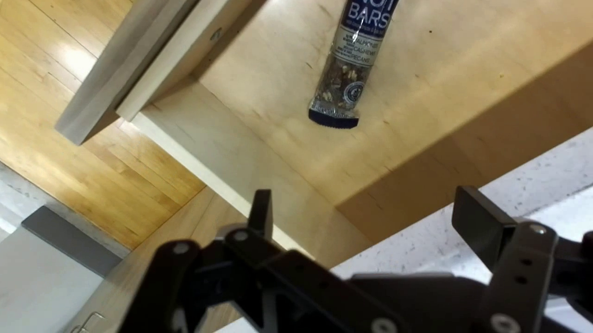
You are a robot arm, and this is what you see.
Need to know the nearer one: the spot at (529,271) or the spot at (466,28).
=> The spot at (529,271)
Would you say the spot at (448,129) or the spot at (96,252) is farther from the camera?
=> The spot at (96,252)
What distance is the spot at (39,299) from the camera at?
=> 139.0 cm
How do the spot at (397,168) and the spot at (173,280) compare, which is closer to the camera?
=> The spot at (173,280)
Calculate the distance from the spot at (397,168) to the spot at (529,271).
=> 25.1 cm
